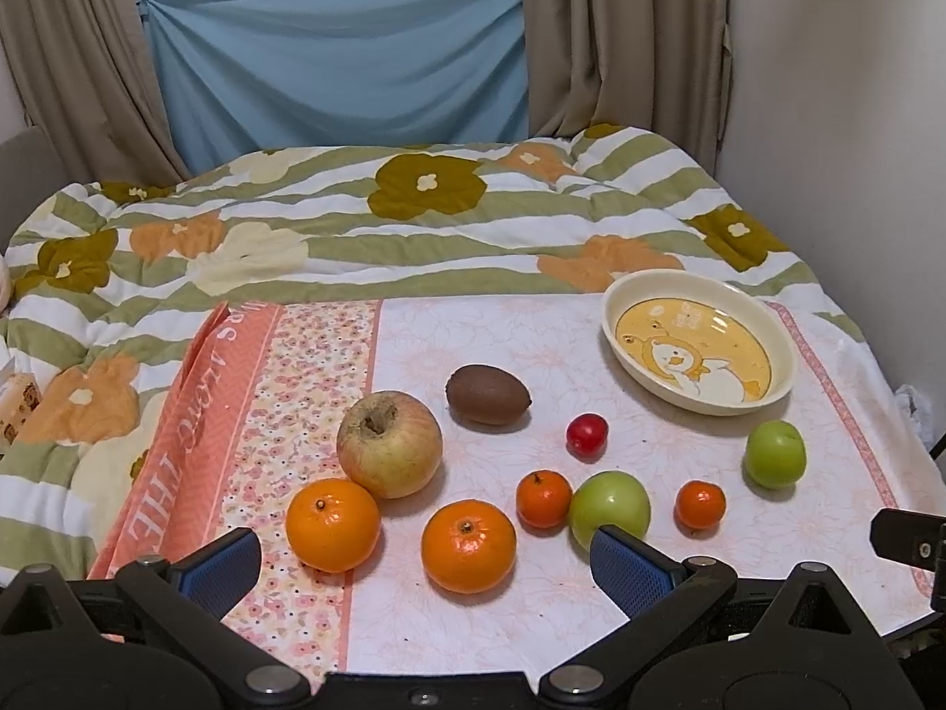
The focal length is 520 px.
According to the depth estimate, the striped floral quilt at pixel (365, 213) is 1025 mm from the camera.
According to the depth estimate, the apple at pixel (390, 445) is 324 mm from the camera.
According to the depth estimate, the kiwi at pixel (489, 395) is 386 mm from the camera.
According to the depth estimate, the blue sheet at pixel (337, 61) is 1273 mm from the camera.
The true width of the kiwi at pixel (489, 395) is 67 mm.
